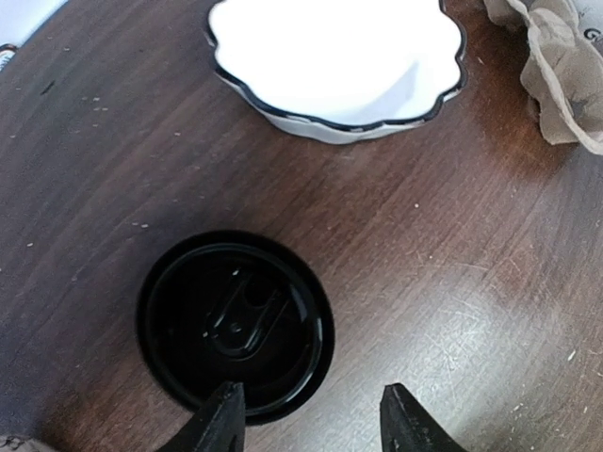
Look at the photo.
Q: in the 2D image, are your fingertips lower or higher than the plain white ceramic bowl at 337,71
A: lower
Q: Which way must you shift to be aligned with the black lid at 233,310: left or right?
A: left
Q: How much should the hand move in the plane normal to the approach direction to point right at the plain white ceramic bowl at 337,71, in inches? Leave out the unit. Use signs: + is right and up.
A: (+0.6, +4.1)
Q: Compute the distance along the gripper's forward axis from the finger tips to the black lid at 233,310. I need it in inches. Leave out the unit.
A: 2.3
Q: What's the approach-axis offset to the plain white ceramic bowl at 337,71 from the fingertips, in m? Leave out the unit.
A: 0.132
